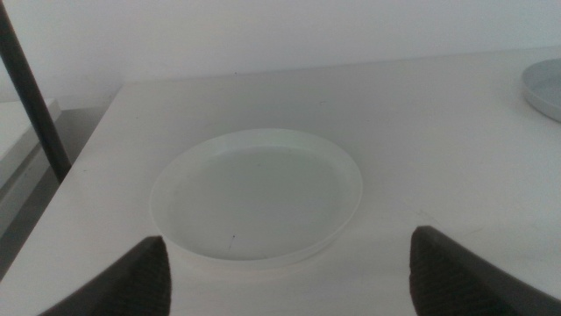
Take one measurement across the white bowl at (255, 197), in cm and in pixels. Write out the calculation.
Actual size ~ 18.4 cm
Edges: (150, 197), (361, 197)
Size in pixels = 361 - 150 = 211 px
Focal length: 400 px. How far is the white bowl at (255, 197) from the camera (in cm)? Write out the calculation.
Distance from the camera = focal length * actual size / size in pixels = 400 * 18.4 / 211 = 34.9 cm
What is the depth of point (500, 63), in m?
0.592
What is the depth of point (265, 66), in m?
0.621
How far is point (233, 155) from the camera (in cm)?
42.2
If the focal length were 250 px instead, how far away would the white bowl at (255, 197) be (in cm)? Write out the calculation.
Distance from the camera = focal length * actual size / size in pixels = 250 * 18.4 / 211 = 21.8 cm
